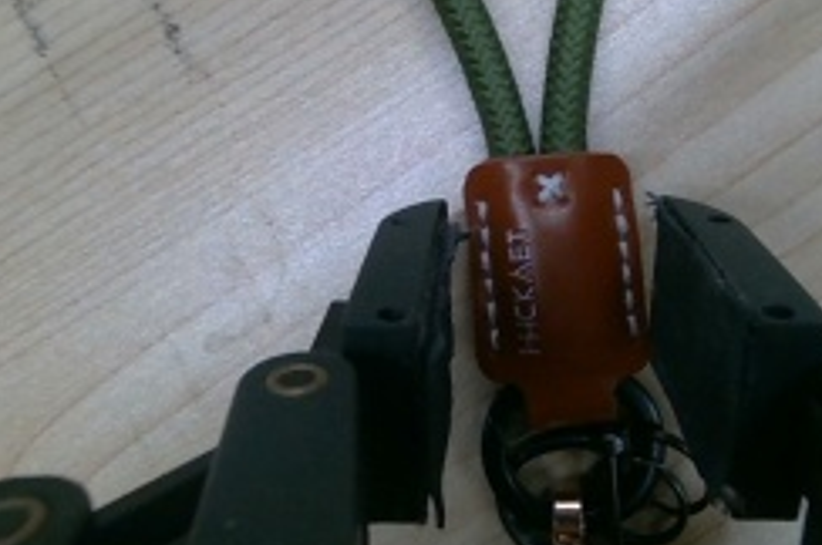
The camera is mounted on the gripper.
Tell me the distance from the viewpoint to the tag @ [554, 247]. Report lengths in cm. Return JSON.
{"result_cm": 8.9}
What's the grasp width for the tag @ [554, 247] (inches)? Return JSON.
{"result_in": 0.8}
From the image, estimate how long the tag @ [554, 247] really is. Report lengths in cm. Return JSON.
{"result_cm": 3.3}
